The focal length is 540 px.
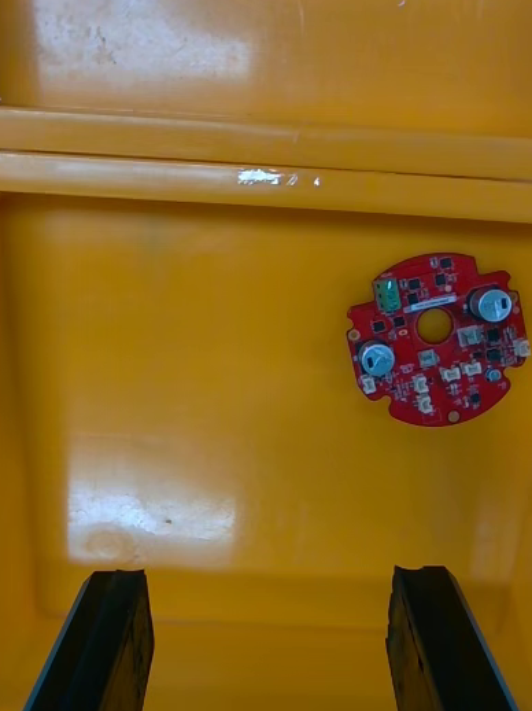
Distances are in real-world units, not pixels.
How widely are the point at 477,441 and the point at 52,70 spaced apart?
0.29 meters

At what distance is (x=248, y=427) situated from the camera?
1.012ft

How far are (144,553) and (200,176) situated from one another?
24.1 cm

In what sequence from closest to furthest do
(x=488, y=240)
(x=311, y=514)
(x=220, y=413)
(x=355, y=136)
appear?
(x=355, y=136)
(x=488, y=240)
(x=220, y=413)
(x=311, y=514)

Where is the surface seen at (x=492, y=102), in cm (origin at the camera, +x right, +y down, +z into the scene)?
(10.9, -12.1, 25.0)

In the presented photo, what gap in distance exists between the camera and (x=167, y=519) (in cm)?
33.1

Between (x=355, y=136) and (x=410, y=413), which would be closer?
(x=355, y=136)

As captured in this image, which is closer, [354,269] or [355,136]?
[355,136]

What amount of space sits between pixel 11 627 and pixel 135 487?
108 millimetres

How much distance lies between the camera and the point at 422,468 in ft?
1.03

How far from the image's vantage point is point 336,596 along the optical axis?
0.35m

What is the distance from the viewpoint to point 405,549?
33.4 centimetres

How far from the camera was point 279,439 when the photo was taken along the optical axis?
0.31m

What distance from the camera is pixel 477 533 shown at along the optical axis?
0.33 meters

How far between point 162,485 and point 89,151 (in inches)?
7.73

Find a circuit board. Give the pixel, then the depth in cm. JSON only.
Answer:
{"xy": [438, 338], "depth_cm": 28.2}

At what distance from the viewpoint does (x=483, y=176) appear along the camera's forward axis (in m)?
0.20

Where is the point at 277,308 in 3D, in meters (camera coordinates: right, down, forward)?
(0.006, -0.025, 0.285)
